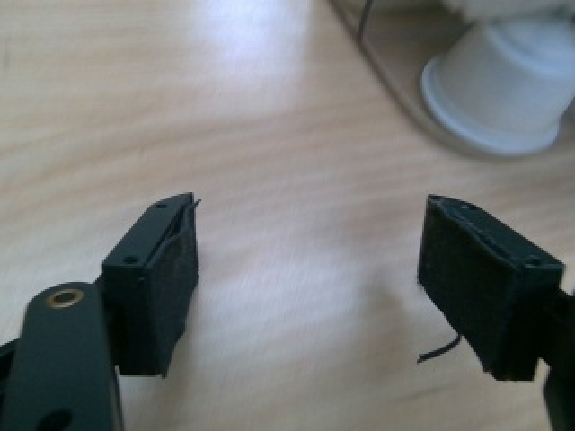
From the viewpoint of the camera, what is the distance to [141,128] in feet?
0.424

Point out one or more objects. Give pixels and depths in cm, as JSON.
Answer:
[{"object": "white capsule cup", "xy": [509, 81], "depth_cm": 12.8}]

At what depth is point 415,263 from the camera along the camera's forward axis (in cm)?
11.9

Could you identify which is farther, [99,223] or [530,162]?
[530,162]

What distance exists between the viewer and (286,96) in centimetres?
14.5

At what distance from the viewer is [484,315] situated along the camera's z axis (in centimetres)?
7.2

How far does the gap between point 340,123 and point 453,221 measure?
0.072 meters

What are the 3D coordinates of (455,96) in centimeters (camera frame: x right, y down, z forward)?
(6.0, -4.3, 14.2)

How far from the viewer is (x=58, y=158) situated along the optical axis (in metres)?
0.119

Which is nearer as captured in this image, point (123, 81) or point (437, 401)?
point (437, 401)

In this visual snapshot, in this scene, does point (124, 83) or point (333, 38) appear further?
point (333, 38)

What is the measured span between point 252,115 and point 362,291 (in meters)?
0.072

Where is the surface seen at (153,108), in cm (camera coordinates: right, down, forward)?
(-4.7, -3.7, 13.4)

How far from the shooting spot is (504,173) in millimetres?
141

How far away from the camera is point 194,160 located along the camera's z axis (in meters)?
0.126

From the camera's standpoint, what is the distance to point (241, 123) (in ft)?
0.447

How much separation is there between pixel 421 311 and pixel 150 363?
0.077 meters

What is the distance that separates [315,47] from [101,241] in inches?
4.43
